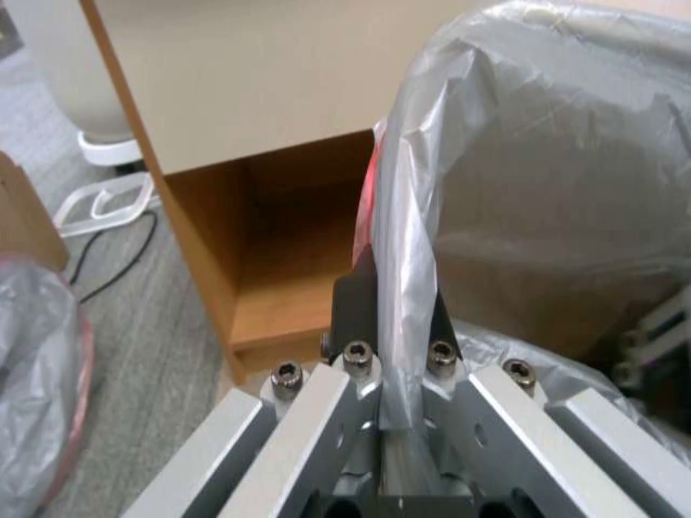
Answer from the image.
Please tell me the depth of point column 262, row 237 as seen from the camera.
It's about 643 mm away.

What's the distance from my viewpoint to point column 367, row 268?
135 mm from the camera.

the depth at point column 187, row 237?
About 410 mm from the camera.

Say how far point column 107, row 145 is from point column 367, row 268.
Looks like 1083 mm.

